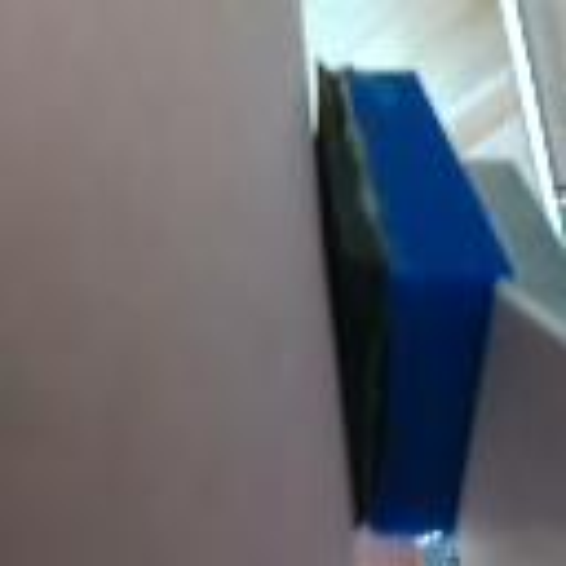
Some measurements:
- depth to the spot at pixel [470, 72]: 24.7 inches
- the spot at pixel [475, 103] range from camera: 25.1 inches
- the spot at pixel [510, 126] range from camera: 25.4 inches
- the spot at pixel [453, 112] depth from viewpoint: 25.4 inches
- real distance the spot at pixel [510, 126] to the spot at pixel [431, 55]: 4.5 inches
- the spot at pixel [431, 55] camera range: 24.6 inches
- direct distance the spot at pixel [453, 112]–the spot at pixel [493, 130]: 2.0 inches
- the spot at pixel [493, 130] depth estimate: 25.5 inches
